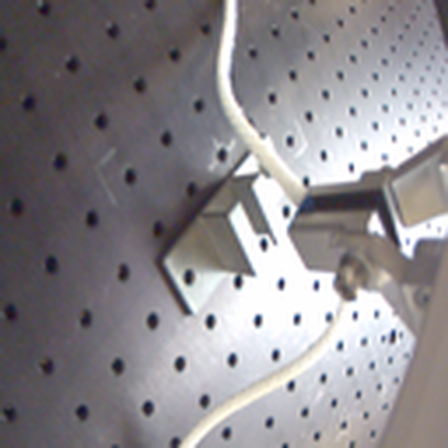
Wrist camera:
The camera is 0.165 meters above the tabletop.
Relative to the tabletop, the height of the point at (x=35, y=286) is 0.000 meters.
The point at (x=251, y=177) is 0.021 meters above the tabletop.
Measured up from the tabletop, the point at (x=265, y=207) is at 0.028 meters.
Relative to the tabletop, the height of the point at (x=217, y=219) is 0.018 meters.
